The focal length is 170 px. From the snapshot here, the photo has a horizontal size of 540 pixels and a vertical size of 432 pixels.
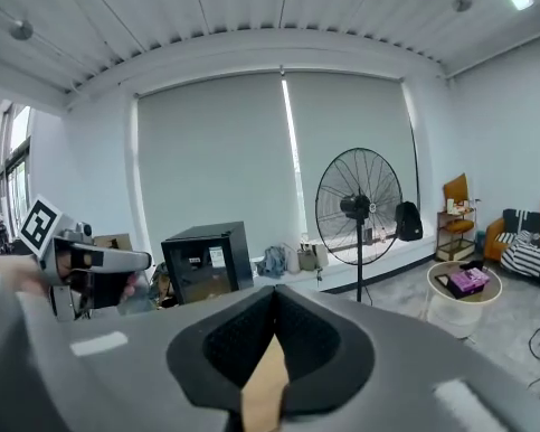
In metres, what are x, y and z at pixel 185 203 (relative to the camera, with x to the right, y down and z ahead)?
(-0.889, -0.126, 1.668)

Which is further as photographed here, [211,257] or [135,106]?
[135,106]

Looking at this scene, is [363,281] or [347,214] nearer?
[347,214]

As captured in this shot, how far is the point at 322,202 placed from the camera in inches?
45.13

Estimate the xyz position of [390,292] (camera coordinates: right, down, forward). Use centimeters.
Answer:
(128.3, 84.5, 151.5)

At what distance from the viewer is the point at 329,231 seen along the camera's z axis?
1188 mm

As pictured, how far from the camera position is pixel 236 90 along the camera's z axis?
151.3 cm

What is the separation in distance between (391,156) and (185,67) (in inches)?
102.36

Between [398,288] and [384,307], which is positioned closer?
[384,307]

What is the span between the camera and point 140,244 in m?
1.546

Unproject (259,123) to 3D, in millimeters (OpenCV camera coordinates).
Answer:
(-108, -947, 1593)

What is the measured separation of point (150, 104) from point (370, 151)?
224.9 centimetres

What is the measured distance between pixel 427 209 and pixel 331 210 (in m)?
1.801

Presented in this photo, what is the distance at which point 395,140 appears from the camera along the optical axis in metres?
1.714

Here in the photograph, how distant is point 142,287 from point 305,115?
97.09 inches

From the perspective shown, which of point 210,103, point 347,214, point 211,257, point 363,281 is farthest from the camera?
point 363,281

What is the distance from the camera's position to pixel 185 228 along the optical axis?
67.31 inches

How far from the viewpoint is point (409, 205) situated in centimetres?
174.6

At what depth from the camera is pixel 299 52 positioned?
131.4 centimetres

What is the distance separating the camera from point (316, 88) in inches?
61.36

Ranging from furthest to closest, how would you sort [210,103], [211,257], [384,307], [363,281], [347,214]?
[363,281] > [210,103] > [384,307] > [347,214] > [211,257]

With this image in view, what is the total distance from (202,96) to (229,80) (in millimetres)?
345

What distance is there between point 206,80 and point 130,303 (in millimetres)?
2373
